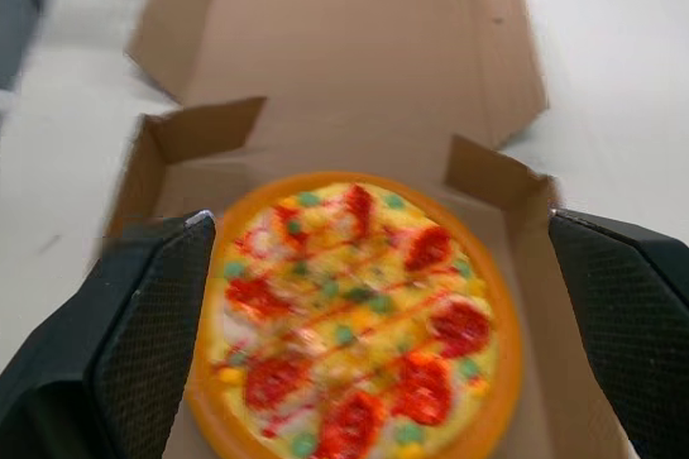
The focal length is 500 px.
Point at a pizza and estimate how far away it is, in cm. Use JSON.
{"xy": [352, 354], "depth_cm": 23.1}
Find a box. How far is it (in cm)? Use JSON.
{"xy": [200, 157], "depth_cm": 29.1}
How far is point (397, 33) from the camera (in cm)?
39.3
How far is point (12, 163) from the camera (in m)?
0.272
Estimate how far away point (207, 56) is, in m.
0.341
